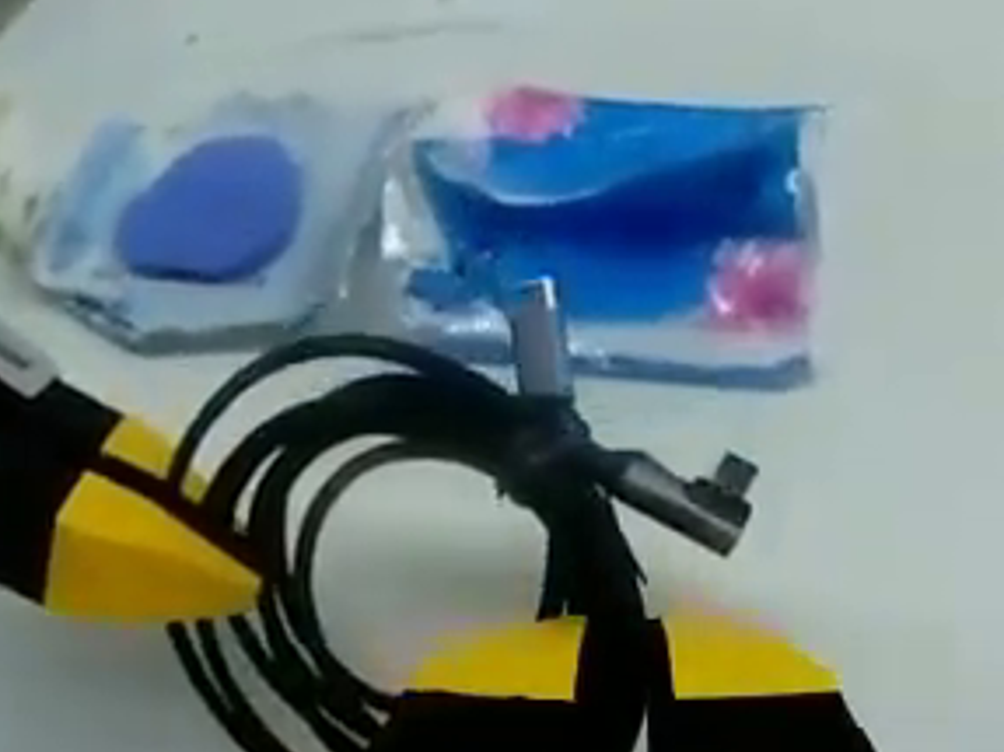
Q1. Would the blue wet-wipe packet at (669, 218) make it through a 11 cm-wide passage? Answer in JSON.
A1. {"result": false}

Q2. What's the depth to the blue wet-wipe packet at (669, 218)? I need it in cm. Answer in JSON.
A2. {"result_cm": 22.0}

